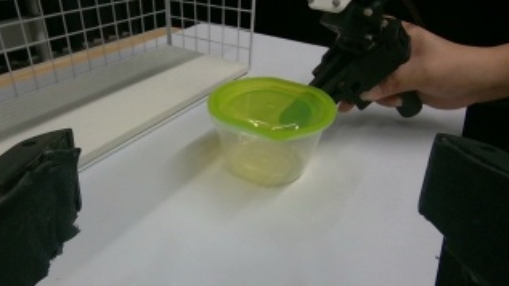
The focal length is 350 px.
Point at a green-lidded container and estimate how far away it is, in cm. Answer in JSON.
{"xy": [272, 113], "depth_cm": 33.0}
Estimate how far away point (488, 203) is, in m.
0.07
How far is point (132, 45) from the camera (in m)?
0.58
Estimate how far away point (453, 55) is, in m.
0.32
